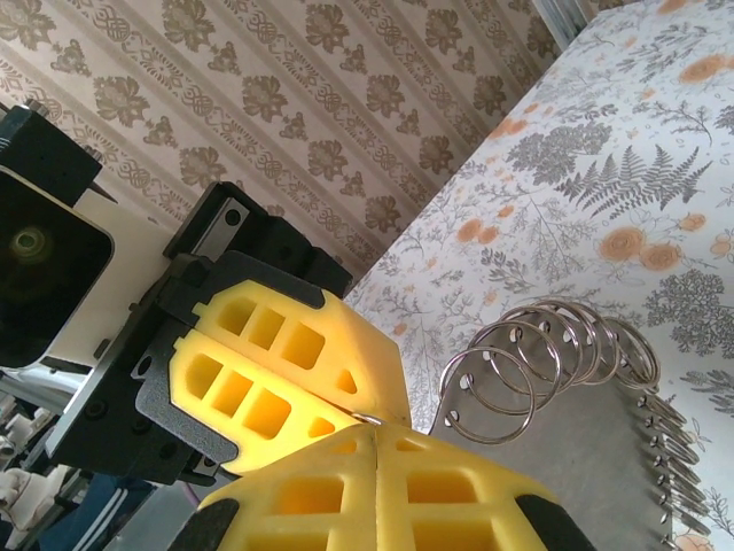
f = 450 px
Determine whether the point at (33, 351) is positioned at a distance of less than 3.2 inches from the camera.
no
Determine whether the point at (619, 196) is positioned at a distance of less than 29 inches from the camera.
yes
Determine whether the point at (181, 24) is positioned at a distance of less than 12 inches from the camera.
no
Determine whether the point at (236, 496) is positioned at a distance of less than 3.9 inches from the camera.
yes
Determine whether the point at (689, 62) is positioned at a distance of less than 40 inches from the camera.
yes
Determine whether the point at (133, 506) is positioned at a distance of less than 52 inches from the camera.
yes
